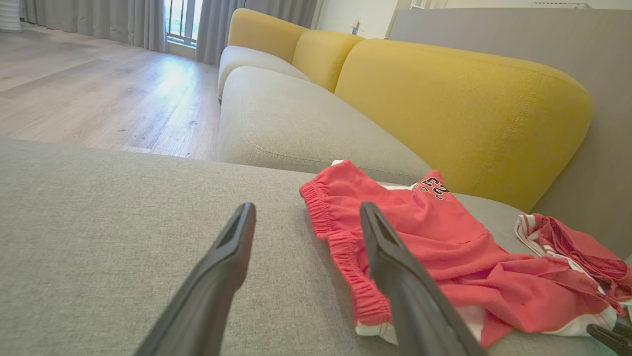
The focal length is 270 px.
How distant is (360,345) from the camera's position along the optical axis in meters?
0.17

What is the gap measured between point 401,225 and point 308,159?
13.33 inches

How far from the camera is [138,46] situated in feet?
9.53

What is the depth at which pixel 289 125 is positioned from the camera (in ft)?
2.10

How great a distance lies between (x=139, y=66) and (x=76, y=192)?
8.203 ft

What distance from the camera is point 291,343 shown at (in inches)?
6.11

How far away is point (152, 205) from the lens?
227 millimetres

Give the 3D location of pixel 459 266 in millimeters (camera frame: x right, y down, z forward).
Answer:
(132, 82, 247)

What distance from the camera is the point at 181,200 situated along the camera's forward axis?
0.24 meters

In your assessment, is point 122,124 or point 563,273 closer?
point 563,273

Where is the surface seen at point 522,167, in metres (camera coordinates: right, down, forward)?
(0.540, -0.027, 0.707)

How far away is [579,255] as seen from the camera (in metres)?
0.34

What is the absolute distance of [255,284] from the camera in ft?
0.60

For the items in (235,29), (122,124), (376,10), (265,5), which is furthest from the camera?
(265,5)

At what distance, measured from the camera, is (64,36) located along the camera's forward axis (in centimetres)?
238.0

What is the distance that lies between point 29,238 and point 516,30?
4.491ft

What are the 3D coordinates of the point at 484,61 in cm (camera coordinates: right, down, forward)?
(47.7, -33.0, 77.3)

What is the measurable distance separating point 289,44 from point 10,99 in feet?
6.66

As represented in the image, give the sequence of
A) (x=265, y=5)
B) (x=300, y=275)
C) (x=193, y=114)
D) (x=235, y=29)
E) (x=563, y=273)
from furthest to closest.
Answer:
(x=265, y=5), (x=235, y=29), (x=193, y=114), (x=563, y=273), (x=300, y=275)

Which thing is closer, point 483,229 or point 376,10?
point 483,229

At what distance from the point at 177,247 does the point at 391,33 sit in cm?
190.9

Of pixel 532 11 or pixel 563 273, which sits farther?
pixel 532 11

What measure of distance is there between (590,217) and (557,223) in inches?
21.32
